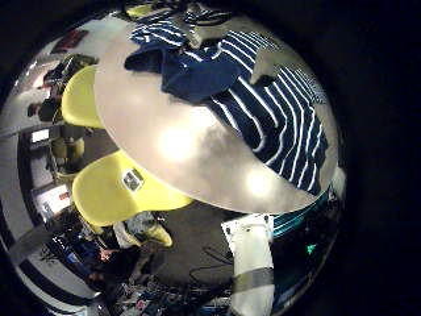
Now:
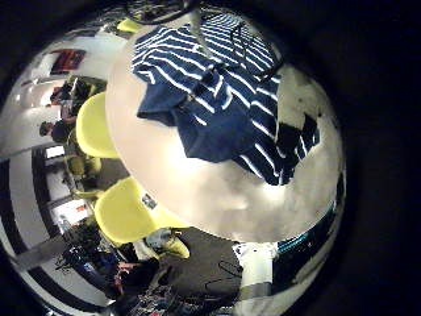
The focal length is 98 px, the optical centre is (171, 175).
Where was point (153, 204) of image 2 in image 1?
[135, 185]
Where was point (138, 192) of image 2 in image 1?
[120, 171]
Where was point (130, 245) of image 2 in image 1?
[112, 232]
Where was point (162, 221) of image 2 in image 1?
[144, 204]
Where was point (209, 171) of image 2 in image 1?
[197, 113]
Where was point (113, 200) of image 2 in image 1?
[93, 178]
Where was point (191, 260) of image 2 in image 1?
[174, 248]
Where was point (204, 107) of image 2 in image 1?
[194, 58]
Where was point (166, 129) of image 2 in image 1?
[153, 77]
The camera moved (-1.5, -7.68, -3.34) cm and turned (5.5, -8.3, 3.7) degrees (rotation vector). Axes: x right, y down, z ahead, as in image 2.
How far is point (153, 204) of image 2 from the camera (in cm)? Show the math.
Same point in image 1: (135, 185)
Lens distortion: small
Without the rotation = (135, 185) rotated by (-5.5, 8.3, -3.7) degrees = (151, 196)
Shift in y = 196 - 204 = -8 px, too small to triangulate
Depth ≈ 72.3 cm
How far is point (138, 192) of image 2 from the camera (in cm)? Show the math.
Same point in image 1: (120, 171)
Lens distortion: small
Without the rotation = (120, 171) rotated by (-5.5, 8.3, -3.7) degrees = (137, 183)
Shift in y = 183 - 192 = -9 px, too small to triangulate
Depth ≈ 78.8 cm
